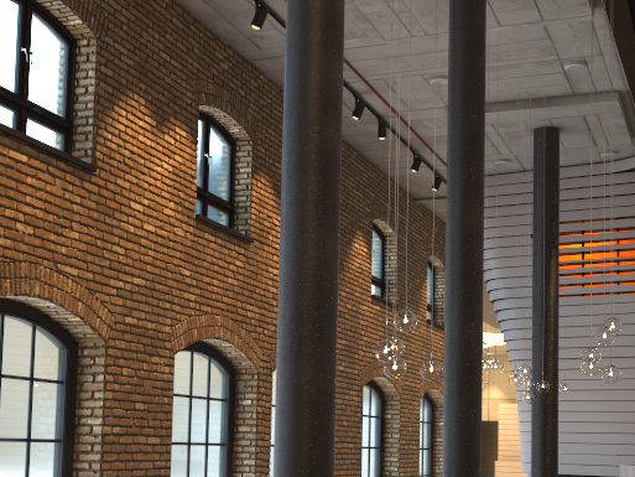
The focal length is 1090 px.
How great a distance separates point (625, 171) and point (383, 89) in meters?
5.48

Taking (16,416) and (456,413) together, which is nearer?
(16,416)

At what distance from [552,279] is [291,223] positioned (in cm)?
987

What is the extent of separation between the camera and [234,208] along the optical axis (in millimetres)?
14134

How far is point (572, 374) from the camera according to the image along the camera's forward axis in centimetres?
1881

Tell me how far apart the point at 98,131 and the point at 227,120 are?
3.31 m

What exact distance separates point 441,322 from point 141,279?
13.3 m

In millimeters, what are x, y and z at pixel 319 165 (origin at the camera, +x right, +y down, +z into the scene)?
(12, -444, 6830)

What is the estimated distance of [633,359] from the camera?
59.8 feet

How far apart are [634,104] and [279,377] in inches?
391

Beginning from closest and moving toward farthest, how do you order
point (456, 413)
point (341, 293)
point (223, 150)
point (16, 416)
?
point (16, 416) → point (456, 413) → point (223, 150) → point (341, 293)

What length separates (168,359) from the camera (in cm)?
1174

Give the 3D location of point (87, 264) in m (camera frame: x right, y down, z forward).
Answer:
(-2.19, 0.25, 10.31)

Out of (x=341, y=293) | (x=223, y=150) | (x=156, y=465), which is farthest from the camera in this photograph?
(x=341, y=293)

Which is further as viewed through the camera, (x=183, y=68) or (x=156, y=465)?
(x=183, y=68)

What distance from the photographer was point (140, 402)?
11.1 m

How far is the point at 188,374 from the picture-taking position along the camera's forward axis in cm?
1299

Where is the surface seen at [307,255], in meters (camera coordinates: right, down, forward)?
(-0.06, 0.11, 6.71)

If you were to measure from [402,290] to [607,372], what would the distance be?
1087 centimetres

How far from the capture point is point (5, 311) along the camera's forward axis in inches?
377

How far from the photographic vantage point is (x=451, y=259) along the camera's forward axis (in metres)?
11.0

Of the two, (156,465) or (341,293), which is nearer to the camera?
(156,465)

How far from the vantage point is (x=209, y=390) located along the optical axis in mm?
13472
